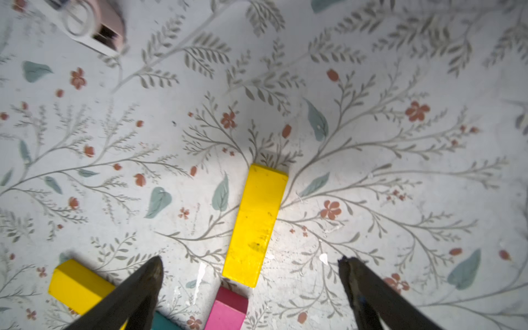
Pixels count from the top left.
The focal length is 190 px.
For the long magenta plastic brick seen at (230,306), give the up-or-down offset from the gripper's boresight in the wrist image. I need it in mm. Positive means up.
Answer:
-80
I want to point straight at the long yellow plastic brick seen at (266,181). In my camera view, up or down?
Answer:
up
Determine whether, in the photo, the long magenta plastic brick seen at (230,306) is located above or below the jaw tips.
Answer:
below
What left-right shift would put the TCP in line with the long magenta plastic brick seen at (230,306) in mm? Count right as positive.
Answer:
-23
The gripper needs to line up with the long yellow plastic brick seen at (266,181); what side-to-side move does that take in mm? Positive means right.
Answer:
6
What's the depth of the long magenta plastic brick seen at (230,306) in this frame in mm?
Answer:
153
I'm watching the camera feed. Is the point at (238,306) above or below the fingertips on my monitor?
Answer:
below
